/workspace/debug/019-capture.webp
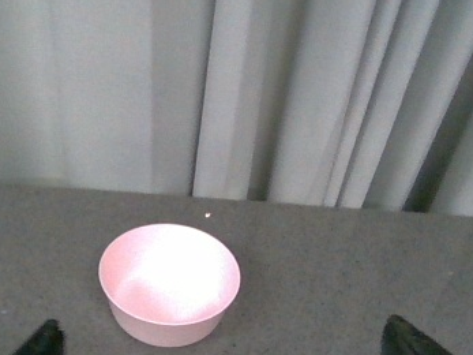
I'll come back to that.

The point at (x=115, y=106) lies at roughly 0.561 m from the camera.
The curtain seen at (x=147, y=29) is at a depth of 0.513 m.
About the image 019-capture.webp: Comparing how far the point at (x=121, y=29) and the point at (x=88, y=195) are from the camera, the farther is the point at (x=88, y=195).
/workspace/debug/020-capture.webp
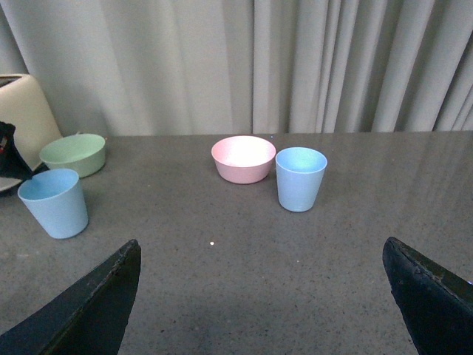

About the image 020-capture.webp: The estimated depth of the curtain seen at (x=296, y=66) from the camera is 0.640 m.
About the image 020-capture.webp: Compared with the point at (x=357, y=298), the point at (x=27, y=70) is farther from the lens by 0.307 m.
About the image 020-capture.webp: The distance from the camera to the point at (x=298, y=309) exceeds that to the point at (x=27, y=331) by 0.269 m.
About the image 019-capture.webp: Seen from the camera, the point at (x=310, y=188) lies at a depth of 0.634 m.
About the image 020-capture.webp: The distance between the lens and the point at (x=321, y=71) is 0.624 m.
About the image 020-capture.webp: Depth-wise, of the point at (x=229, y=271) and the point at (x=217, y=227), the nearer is the point at (x=229, y=271).
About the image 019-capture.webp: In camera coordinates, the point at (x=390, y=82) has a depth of 0.549 m.
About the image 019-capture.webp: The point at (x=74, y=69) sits 0.535 m from the camera.
